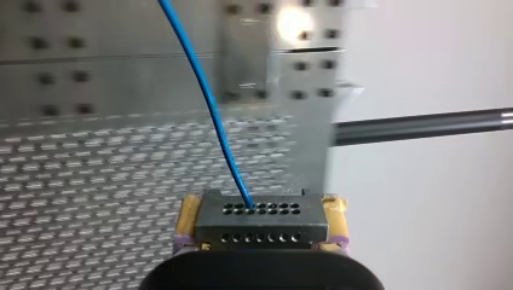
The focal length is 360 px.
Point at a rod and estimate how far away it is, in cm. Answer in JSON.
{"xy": [425, 126], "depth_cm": 47.0}
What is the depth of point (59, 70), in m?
0.33
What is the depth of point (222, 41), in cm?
35.0
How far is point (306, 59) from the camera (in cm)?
37.5
